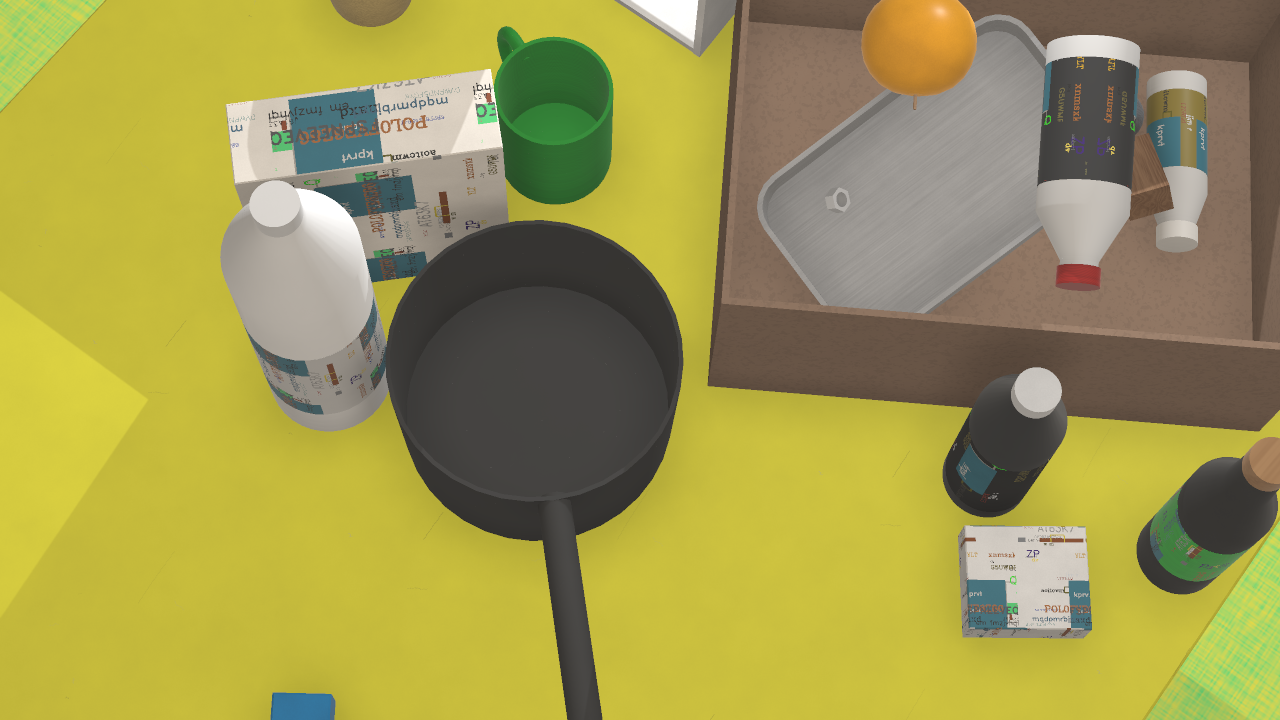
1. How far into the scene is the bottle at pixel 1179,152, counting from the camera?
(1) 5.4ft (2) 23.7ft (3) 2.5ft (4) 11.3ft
1
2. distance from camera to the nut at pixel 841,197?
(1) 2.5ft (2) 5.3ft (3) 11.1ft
2
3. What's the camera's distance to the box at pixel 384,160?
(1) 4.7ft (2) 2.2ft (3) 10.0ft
1
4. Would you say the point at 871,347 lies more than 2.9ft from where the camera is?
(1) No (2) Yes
2
